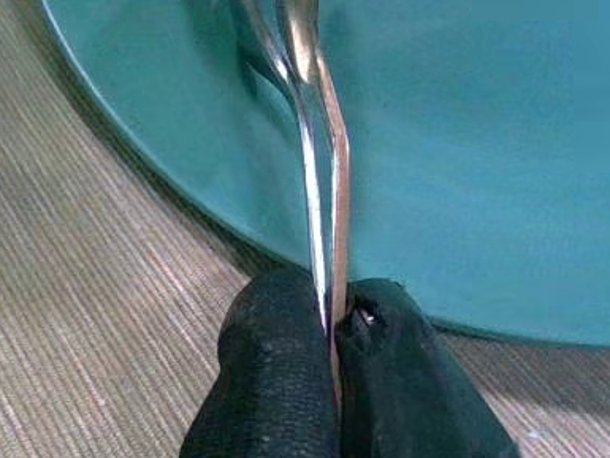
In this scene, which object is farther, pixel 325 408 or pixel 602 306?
pixel 602 306

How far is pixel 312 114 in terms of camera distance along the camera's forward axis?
113 millimetres

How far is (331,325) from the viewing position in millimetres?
86

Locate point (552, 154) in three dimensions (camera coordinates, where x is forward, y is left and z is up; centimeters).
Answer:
(13.1, -4.9, 1.5)

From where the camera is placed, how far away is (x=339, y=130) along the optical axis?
110 millimetres

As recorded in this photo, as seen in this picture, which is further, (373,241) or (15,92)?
(15,92)

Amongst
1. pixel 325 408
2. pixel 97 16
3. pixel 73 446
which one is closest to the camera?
pixel 325 408

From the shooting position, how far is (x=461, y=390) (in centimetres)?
6.8

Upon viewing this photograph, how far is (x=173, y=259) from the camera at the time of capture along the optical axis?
0.402 feet

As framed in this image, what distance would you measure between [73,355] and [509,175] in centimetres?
9.0

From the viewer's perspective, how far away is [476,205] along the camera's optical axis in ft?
0.409

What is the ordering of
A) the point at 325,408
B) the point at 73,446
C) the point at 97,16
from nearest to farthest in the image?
1. the point at 325,408
2. the point at 73,446
3. the point at 97,16

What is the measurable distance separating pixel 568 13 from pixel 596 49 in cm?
1.0

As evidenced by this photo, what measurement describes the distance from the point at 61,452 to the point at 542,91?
0.116 metres

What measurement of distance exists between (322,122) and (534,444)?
0.066 meters

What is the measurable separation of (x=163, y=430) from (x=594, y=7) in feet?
0.406

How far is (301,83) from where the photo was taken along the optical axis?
115mm

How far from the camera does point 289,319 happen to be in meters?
0.081

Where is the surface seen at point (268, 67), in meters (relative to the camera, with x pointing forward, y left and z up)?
(0.122, 0.007, 0.030)

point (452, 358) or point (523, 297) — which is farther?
point (523, 297)

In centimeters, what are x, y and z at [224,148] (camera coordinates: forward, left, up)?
(11.7, 1.5, 1.5)

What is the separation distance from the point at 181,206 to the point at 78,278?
0.024 m

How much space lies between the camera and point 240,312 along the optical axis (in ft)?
0.283
